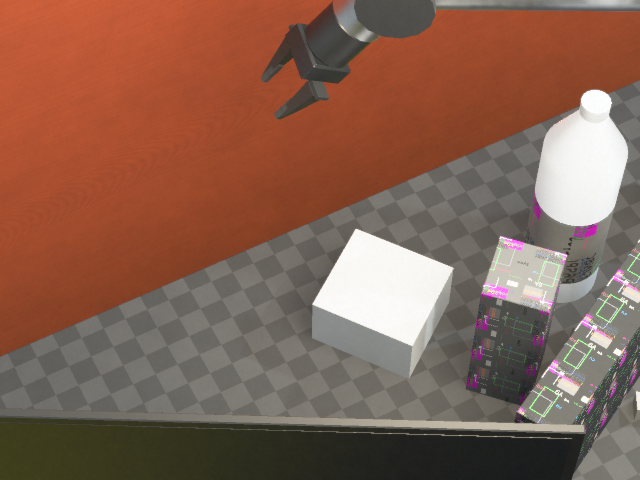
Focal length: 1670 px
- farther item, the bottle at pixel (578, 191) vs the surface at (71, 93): surface at (71, 93)
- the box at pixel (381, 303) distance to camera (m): 1.82
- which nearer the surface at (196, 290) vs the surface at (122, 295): surface at (196, 290)
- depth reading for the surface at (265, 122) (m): 2.31
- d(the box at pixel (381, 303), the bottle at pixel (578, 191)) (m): 0.25
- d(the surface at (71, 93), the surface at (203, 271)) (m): 0.31
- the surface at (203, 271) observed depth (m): 1.93
